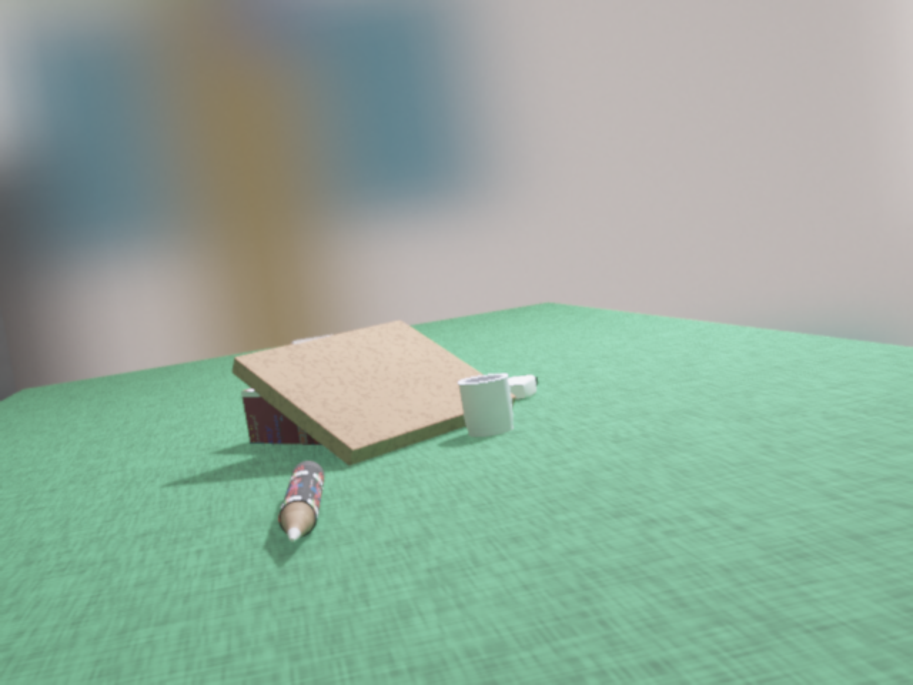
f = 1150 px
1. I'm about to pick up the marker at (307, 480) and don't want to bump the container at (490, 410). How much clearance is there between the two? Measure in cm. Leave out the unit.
13.1
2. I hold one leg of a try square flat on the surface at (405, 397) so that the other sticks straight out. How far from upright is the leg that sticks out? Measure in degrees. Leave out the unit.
30
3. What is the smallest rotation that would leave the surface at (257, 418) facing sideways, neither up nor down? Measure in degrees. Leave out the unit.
0
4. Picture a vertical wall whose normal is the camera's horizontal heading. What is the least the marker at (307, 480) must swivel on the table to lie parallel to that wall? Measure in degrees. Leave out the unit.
85
